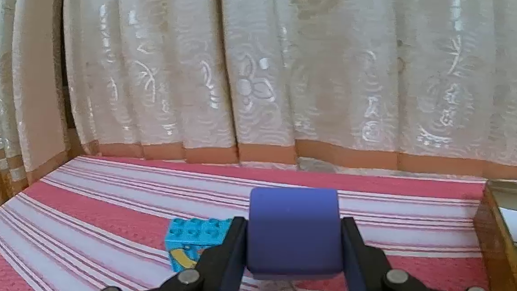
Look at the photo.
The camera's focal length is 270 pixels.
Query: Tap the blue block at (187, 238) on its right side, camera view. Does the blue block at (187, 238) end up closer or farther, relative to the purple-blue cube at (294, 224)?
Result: Farther.
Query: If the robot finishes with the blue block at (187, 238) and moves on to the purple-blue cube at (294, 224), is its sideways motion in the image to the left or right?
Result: Right.
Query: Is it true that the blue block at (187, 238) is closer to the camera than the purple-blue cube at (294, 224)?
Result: No.
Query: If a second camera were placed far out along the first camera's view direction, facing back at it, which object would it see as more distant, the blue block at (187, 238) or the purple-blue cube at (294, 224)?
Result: The purple-blue cube.
